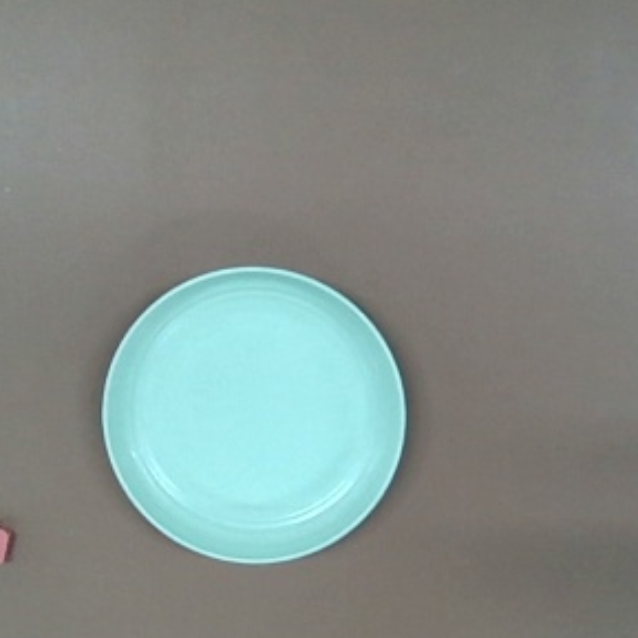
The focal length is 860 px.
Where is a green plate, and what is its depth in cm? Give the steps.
Location: (254, 411)
Endpoints: (102, 416), (407, 416)
Apparent size = 407 - 102 = 305 px
True size ≈ 20.0 cm
Depth = focal length * true size / apparent size = 860 * 20.0 / 305 = 56.4 cm
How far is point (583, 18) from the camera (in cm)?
53.6
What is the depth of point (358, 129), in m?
0.552
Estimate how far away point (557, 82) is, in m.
0.543
